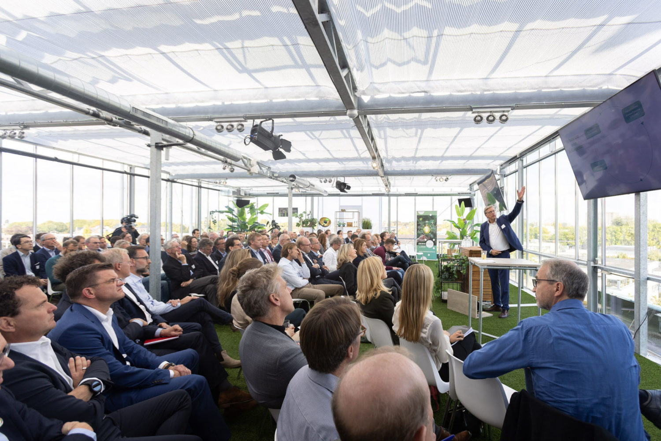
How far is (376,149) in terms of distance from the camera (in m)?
7.89

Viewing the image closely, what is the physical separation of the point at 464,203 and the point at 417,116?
399 inches

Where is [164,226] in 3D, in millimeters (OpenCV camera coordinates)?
(-6960, 240, 14000)

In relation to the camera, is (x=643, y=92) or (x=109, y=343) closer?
(x=109, y=343)

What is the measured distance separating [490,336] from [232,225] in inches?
456

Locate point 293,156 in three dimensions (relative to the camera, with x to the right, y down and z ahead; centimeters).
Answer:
(-99, -172, 895)

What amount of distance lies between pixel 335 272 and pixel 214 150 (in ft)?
10.8

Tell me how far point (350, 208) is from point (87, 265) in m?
18.0

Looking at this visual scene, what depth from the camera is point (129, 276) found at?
3324 millimetres

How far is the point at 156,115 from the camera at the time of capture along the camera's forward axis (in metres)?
4.41

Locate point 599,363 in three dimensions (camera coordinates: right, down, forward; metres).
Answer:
(1.16, 0.62, 1.43)

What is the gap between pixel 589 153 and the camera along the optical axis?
12.7 feet

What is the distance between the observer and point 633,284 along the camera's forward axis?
14.0 feet

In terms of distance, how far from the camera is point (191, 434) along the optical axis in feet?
6.73

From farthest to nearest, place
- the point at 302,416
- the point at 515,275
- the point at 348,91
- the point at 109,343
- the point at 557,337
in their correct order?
1. the point at 515,275
2. the point at 348,91
3. the point at 109,343
4. the point at 557,337
5. the point at 302,416

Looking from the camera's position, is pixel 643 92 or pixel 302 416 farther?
pixel 643 92

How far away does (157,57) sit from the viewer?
3469mm

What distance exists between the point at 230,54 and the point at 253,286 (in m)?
2.57

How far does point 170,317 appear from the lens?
3.55m

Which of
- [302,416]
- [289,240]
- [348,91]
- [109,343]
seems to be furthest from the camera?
[289,240]

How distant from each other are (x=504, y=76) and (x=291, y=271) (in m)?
3.72

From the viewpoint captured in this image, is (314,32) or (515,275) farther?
(515,275)

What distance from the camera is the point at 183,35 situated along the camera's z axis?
3051 mm
